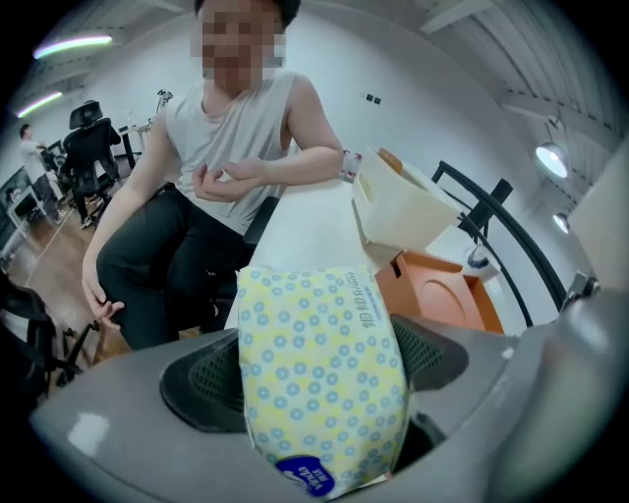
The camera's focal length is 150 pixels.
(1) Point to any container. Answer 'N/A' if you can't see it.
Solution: (399, 211)
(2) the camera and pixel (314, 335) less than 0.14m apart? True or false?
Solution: true
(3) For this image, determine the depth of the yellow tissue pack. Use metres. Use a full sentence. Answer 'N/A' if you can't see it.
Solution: The estimated depth of the yellow tissue pack from the camera is 0.053m.
